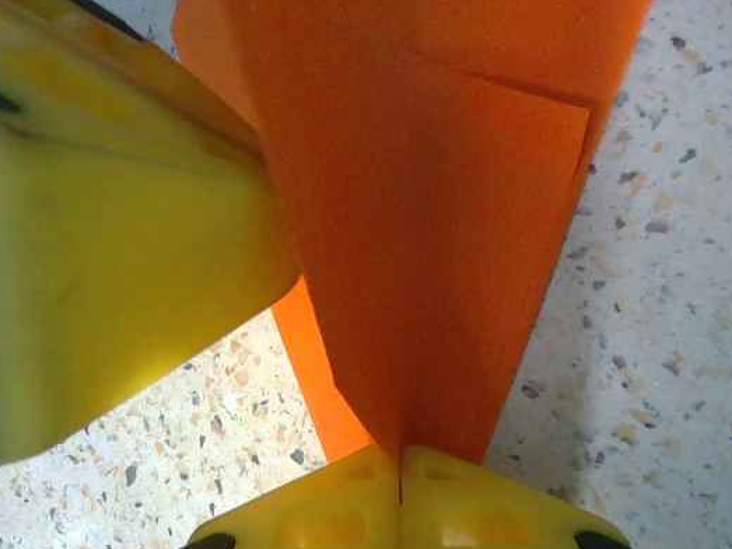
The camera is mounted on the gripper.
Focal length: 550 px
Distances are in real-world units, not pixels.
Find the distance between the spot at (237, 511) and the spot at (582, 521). 0.043 metres
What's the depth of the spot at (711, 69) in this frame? 0.073 metres
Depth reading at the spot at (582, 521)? 0.064 metres
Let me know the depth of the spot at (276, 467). 0.109 metres
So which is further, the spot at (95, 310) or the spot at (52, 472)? the spot at (52, 472)
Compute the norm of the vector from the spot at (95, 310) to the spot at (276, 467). 0.068 metres
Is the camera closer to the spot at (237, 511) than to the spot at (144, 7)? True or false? true
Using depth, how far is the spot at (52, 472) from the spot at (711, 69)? 0.167 metres
